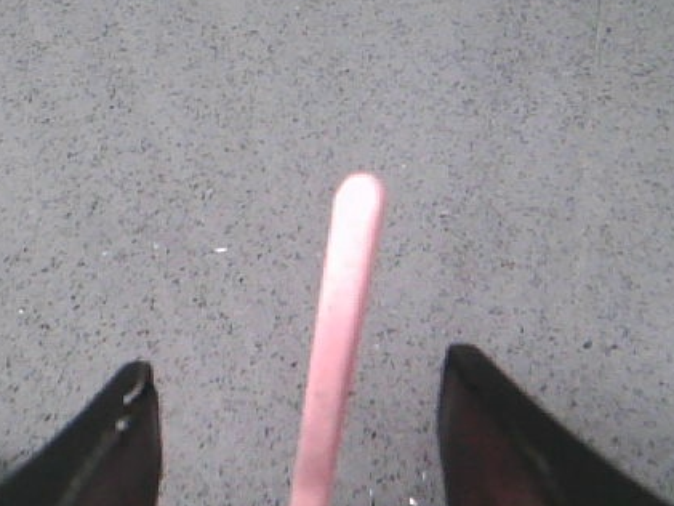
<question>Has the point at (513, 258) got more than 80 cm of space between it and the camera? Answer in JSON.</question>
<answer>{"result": false}</answer>
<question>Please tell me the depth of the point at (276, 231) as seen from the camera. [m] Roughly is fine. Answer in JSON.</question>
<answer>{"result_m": 0.36}</answer>
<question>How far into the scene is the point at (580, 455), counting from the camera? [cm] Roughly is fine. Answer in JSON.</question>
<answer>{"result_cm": 9}</answer>
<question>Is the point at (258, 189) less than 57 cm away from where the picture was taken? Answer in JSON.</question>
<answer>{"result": true}</answer>
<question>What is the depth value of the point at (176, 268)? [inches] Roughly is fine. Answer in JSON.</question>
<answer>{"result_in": 14}</answer>
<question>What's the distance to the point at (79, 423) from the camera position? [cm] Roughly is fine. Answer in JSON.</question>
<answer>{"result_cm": 9}</answer>
